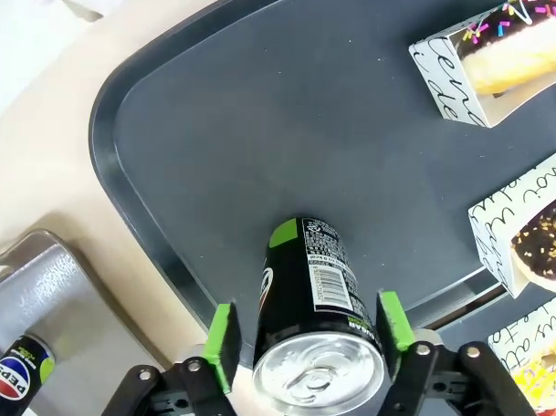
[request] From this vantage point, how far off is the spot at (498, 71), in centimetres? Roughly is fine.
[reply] 11 cm.
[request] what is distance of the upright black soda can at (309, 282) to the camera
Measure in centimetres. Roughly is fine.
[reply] 14 cm.
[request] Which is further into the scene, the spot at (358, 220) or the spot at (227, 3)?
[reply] The spot at (358, 220).
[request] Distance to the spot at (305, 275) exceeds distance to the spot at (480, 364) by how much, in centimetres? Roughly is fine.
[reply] 6 cm.
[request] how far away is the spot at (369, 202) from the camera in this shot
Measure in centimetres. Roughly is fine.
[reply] 21 cm.
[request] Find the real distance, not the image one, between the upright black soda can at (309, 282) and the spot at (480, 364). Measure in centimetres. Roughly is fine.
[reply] 8 cm.
